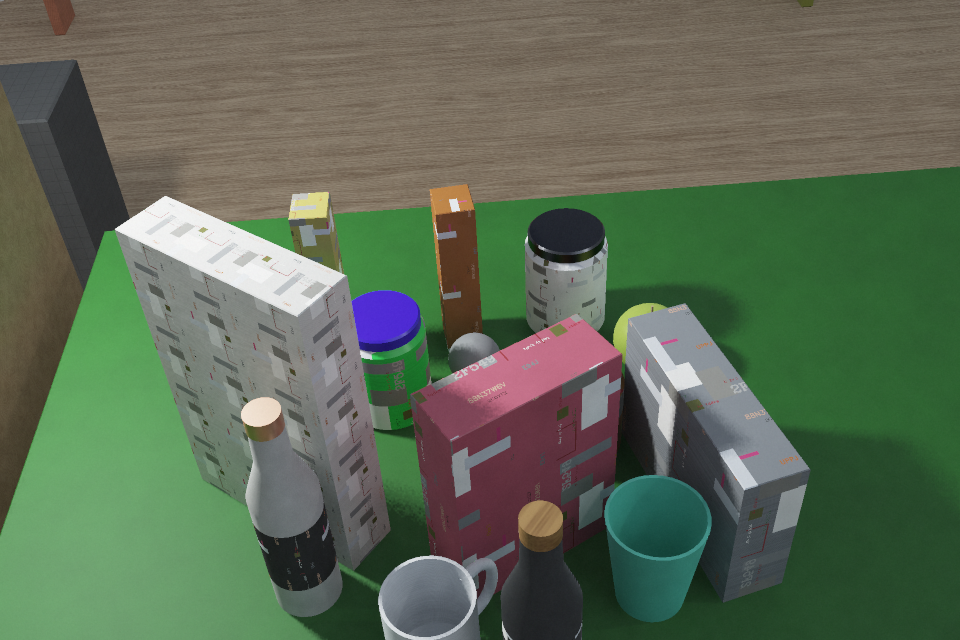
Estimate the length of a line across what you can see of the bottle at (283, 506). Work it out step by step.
Physical size ≈ 5.7 cm
Edge pixels: (251, 515), (322, 497)
Size in pixels = √((322 - 251)² + (515 - 497)²) = 73 px
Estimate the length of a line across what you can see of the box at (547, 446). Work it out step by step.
Physical size ≈ 17.9 cm
Edge pixels: (425, 506), (618, 413)
Size in pixels = √((618 - 425)² + (506 - 413)²) = 214 px
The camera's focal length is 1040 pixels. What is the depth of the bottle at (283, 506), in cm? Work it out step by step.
Distance from the camera = focal length · physical size / size in pixels = 1040 · 5.7 / 73 = 81.2 cm
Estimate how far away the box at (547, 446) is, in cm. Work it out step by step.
Distance from the camera = focal length · physical size / size in pixels = 1040 · 17.9 / 214 = 87.0 cm
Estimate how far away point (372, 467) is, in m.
0.90
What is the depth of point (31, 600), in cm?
93.6
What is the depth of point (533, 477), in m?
0.85
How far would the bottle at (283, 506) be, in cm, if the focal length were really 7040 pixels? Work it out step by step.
Distance from the camera = focal length · physical size / size in pixels = 7040 · 5.7 / 73 = 549.7 cm
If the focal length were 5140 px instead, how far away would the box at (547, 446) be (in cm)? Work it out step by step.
Distance from the camera = focal length · physical size / size in pixels = 5140 · 17.9 / 214 = 429.9 cm
